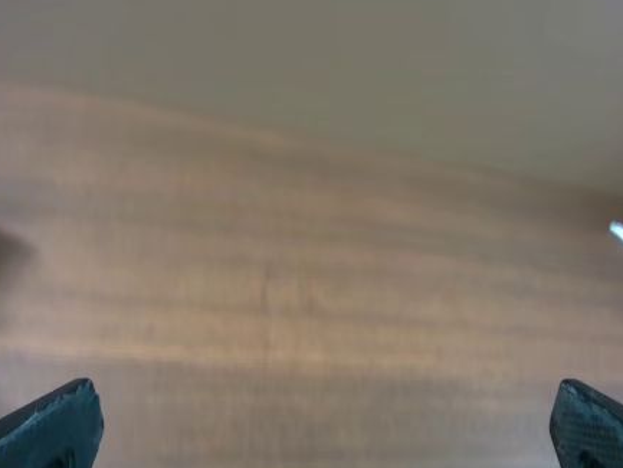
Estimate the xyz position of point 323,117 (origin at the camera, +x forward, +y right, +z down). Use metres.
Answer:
(0.607, 0.016, -0.151)

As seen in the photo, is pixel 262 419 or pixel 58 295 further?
pixel 58 295

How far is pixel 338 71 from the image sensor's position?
0.572 metres

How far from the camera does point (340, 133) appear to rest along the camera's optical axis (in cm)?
62.2

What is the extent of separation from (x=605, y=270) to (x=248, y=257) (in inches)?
16.50

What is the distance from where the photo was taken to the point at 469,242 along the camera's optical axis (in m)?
0.495

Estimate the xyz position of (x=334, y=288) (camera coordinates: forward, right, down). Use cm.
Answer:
(37.7, 1.9, 4.4)

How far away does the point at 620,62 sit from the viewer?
0.607 metres

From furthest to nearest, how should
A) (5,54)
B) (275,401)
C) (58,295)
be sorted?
(5,54) > (58,295) > (275,401)

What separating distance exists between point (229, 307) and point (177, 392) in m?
0.078

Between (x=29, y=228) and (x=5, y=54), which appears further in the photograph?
(x=5, y=54)

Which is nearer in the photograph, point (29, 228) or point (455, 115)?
point (29, 228)

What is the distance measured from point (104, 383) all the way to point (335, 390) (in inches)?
5.32

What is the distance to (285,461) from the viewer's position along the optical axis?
24.9 cm

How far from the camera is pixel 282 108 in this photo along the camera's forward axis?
1.943 feet

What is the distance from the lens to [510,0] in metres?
0.544

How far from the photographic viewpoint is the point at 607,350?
15.80 inches

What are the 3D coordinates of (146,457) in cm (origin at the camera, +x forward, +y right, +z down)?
(23.3, -8.2, 11.1)

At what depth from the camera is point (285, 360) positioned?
305mm

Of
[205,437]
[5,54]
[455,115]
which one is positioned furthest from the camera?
[455,115]

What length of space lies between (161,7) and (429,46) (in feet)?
1.021

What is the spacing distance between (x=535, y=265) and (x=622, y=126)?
0.341 metres

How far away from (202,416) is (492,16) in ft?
1.780
